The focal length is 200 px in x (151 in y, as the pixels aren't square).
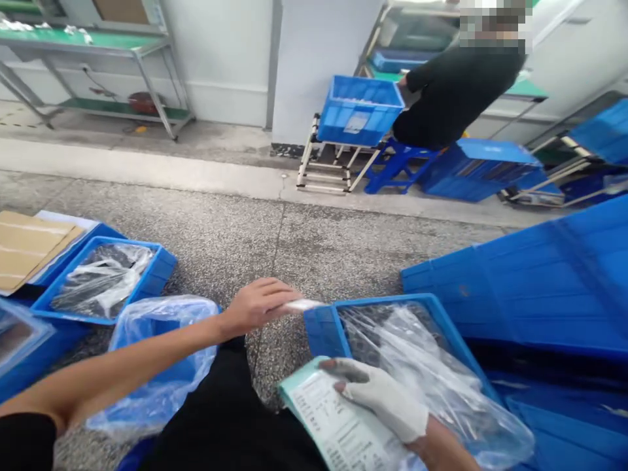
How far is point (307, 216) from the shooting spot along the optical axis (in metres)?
1.733

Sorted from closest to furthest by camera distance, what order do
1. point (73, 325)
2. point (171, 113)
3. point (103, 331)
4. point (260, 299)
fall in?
point (260, 299) → point (73, 325) → point (103, 331) → point (171, 113)

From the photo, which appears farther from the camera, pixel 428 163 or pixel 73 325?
pixel 428 163

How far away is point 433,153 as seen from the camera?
6.431 feet

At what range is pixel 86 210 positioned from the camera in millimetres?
1339

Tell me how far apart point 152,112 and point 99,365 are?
2.966 m

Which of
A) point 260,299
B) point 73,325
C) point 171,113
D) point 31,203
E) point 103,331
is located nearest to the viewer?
point 260,299

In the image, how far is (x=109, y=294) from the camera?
2.752 feet

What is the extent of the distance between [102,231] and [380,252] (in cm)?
202.7

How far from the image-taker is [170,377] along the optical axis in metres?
0.821

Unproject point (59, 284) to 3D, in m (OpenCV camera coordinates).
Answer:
(-1.352, 0.354, 0.810)

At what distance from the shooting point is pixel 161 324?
1096mm

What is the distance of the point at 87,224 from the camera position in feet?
3.234

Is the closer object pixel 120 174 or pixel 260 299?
pixel 260 299

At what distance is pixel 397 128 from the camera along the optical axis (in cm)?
174.1

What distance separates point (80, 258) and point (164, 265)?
1.503 ft

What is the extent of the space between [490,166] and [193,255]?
2.543 m

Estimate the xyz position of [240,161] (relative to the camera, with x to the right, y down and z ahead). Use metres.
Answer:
(-0.788, -1.053, 2.048)

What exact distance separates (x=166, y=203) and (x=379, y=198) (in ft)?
6.452

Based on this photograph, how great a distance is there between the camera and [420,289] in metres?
1.487

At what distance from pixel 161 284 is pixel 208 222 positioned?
677 millimetres

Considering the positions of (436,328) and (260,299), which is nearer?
(260,299)

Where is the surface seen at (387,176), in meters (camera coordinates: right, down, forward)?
(0.662, -0.746, 2.124)
